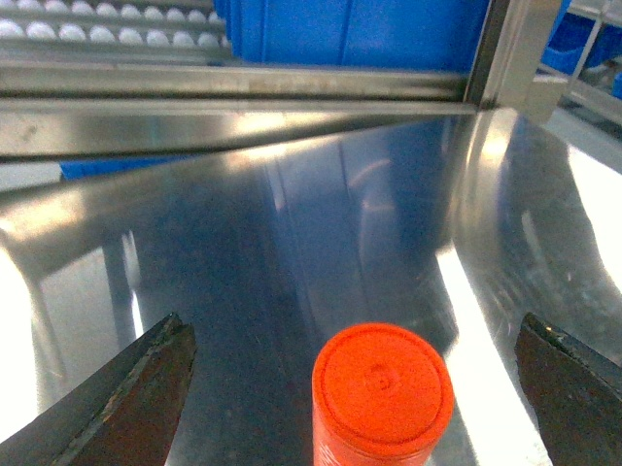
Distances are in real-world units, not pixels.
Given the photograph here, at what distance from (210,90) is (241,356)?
31.1 centimetres

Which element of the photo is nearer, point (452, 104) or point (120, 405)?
point (120, 405)

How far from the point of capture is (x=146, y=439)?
0.08 m

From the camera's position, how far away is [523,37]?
0.45 metres

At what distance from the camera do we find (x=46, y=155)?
0.38 m

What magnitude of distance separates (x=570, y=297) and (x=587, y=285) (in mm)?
22

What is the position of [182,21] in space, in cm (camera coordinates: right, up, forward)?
(-22.6, 36.9, 64.8)

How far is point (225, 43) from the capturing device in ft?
1.70

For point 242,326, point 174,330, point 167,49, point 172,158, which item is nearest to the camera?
point 174,330

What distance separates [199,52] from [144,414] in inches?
22.50

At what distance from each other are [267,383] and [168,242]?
0.16 m

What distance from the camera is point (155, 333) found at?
0.09 metres

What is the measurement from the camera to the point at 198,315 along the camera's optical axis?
10.47 inches

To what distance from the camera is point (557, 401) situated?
8.5 cm

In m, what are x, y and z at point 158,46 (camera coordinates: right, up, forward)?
(-0.241, 0.299, 0.590)

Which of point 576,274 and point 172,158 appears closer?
point 576,274

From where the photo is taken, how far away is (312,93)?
18.38 inches

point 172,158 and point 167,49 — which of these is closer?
point 172,158

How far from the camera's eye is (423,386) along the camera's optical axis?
108 millimetres

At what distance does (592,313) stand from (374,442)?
248mm

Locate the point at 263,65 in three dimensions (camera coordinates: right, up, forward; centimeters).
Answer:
(-6.2, 20.3, 44.6)

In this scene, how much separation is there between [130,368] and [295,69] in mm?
433

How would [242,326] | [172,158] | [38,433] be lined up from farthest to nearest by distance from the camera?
[172,158] > [242,326] > [38,433]
